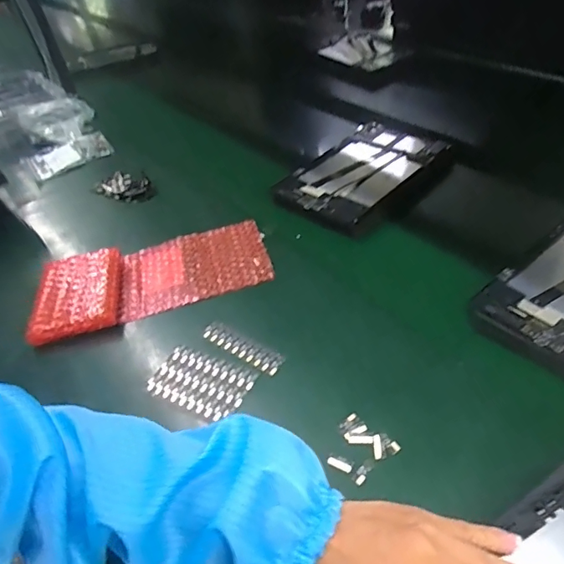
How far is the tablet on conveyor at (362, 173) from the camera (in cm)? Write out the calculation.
Opposite edges: (272, 193), (451, 154)
Physical size ~ 27.1 cm
Apparent size = sqrt((451 - 272)**2 + (193 - 154)**2) = 183 px
Focal length ~ 470 px
Depth = focal length * physical size / apparent size = 470 * 27.1 / 183 = 69.6 cm
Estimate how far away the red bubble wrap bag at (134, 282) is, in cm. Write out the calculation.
Opposite edges: (28, 318), (269, 254)
Physical size ~ 30.6 cm
Apparent size = sqrt((269 - 28)**2 + (318 - 254)**2) = 249 px
Depth = focal length * physical size / apparent size = 470 * 30.6 / 249 = 57.8 cm
